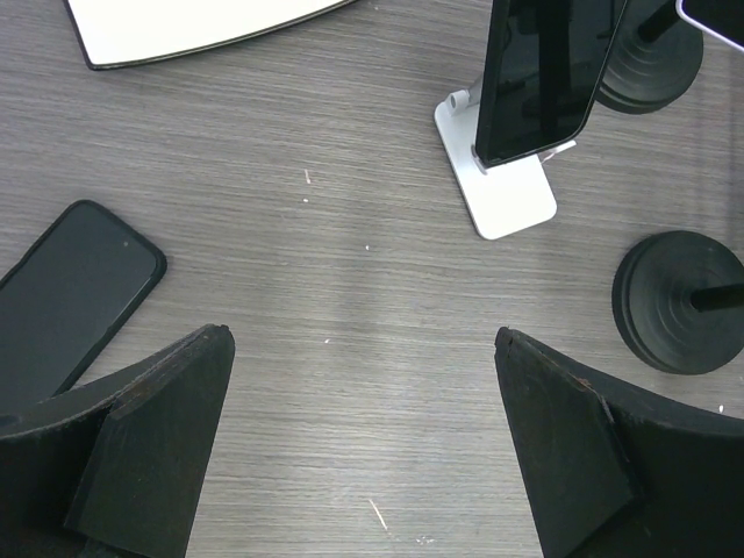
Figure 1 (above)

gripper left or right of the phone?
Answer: Right
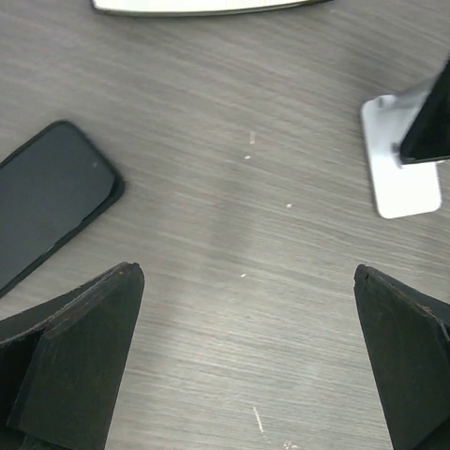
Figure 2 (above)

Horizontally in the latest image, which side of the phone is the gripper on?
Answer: Right
